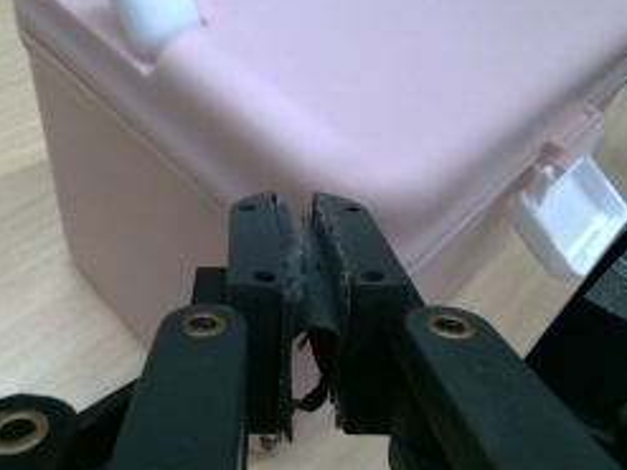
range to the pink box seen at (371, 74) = 141mm
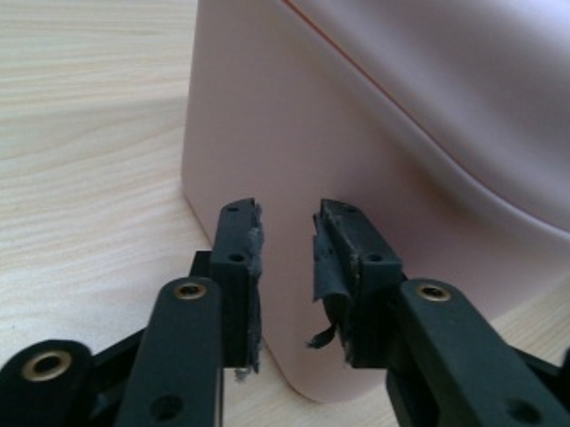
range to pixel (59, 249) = 172mm
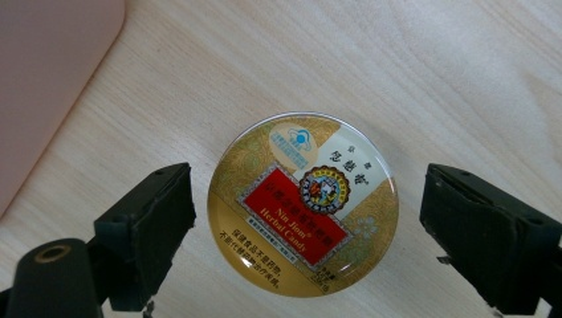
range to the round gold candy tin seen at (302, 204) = 104mm
